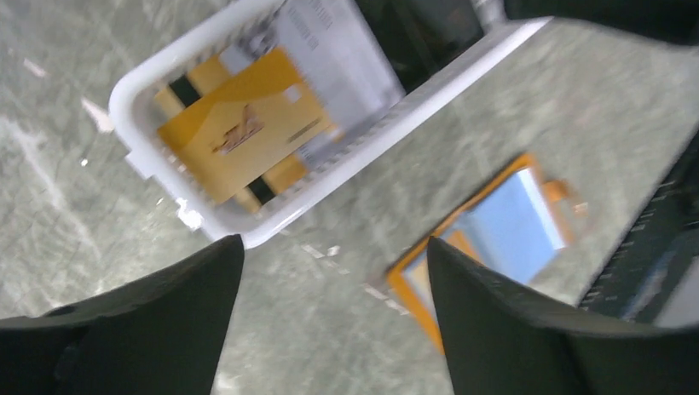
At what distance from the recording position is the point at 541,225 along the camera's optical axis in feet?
1.029

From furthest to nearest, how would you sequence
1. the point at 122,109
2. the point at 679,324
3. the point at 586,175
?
the point at 679,324 → the point at 586,175 → the point at 122,109

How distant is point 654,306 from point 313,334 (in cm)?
39.3

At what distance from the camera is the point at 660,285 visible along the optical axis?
1.326ft

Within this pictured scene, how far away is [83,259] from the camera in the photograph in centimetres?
21.4

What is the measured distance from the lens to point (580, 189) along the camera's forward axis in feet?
1.122

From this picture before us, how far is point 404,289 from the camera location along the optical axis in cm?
28.6

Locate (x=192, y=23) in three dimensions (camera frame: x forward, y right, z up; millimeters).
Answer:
(212, -91, 101)

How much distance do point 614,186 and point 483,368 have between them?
35.8cm

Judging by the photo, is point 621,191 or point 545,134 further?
point 621,191

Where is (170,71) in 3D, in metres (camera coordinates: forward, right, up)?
(0.184, -0.090, 0.063)

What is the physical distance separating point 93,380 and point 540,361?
76 mm

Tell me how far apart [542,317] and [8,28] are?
262 millimetres

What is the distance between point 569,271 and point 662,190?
5.52 inches

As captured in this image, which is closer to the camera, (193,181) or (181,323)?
(181,323)

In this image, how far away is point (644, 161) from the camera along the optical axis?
36.6cm

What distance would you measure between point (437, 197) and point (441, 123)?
5.8 cm

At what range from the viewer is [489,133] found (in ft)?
0.971

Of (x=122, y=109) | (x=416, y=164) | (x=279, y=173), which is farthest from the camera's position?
(x=416, y=164)

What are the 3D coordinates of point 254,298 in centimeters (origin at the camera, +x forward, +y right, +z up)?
(25.4, -6.6, -7.0)

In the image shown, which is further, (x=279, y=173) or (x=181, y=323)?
(x=279, y=173)

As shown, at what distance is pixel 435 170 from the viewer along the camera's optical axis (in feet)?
0.935

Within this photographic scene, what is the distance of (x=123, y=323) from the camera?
70mm
